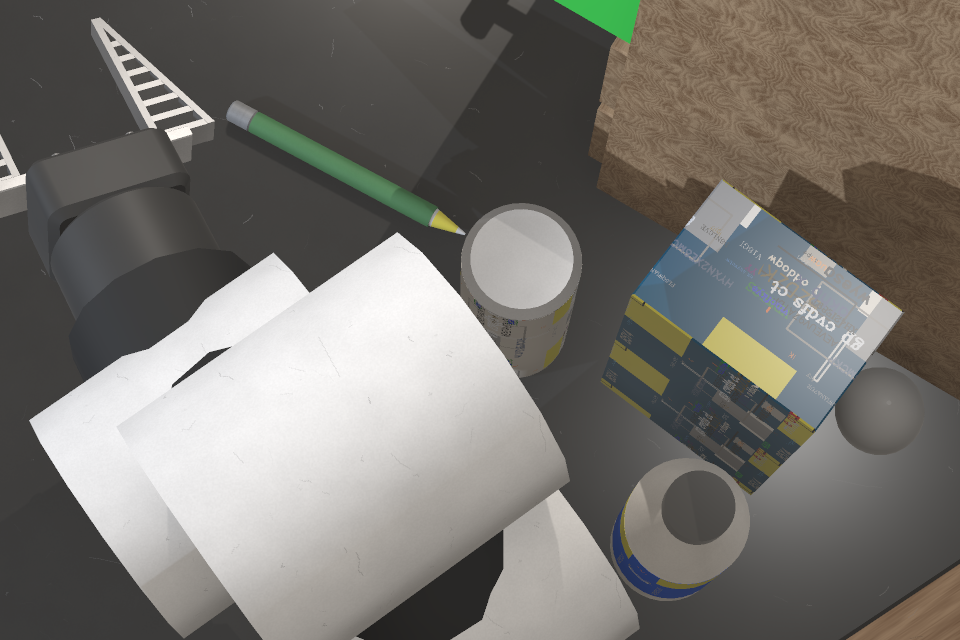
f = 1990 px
* **the spot at pixel (581, 13) or the marker at (339, 167) in front:** The spot at pixel (581, 13).
* **camera depth of the ball at (880, 411):** 94.6 centimeters.
* **the spot at pixel (108, 189) observed depth:** 84.8 centimeters.
* **the bottle at (679, 529) depth:** 83.4 centimeters.
* **spatial distance the spot at pixel (474, 366) to the marker at (339, 167):** 36.0 centimeters.
* **far object the box at (744, 338) vs the spot at pixel (875, 420):** The spot at pixel (875, 420).
* **measured depth of the spot at pixel (321, 182):** 101.2 centimeters.
* **the spot at pixel (474, 366) camera distance:** 66.1 centimeters.
